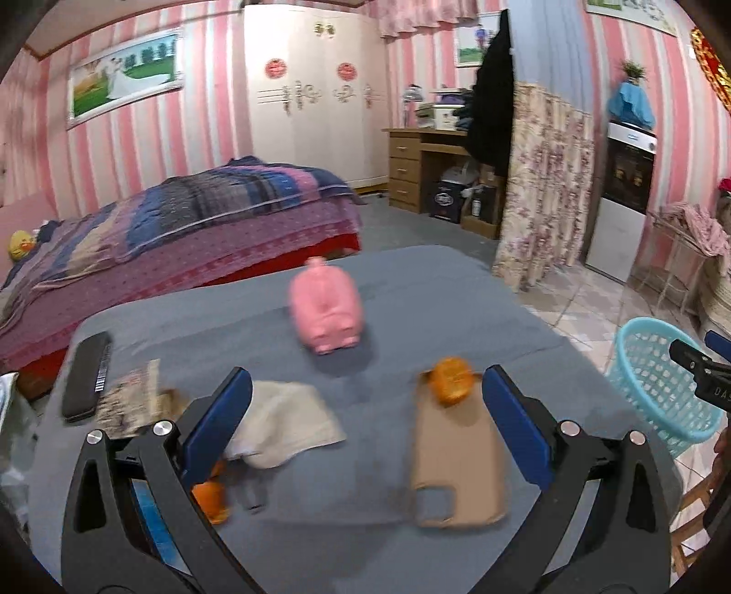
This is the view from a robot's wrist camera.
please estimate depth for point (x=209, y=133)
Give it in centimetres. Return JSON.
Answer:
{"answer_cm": 222.5}
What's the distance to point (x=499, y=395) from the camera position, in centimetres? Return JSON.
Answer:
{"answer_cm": 9.1}
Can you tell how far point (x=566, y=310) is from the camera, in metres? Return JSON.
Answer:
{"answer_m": 1.110}
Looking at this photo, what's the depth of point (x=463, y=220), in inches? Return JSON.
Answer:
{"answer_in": 79.1}
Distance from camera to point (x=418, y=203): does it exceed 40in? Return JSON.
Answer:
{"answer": true}
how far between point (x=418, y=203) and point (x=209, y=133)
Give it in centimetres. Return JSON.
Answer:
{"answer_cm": 221.6}
